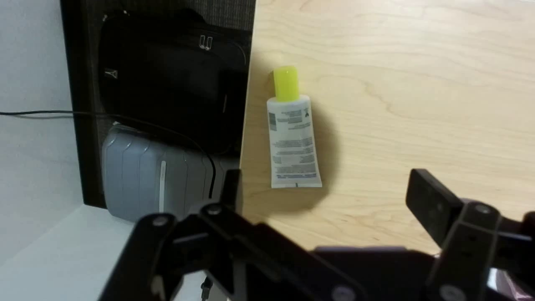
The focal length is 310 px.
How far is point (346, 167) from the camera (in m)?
0.32
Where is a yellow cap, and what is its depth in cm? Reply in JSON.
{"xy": [285, 73], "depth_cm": 26.9}
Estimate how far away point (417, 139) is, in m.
0.29
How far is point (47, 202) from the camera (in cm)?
105.3
